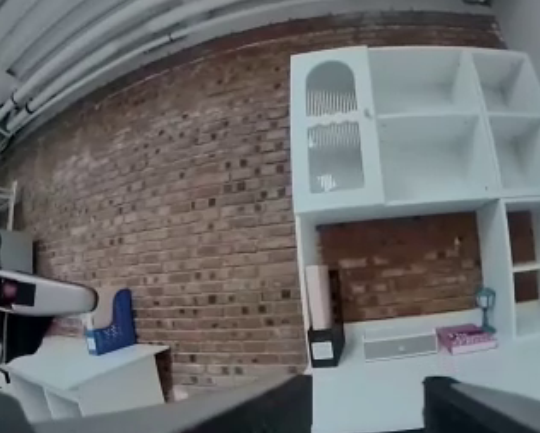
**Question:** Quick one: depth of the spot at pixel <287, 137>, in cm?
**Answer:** 128.8 cm

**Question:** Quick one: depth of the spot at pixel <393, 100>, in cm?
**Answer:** 105.3 cm

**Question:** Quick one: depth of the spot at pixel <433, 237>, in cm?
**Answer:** 95.7 cm

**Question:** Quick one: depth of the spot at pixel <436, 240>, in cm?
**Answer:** 94.9 cm

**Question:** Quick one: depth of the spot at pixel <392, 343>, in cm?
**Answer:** 67.8 cm

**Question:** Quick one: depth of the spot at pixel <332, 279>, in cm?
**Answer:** 101.0 cm

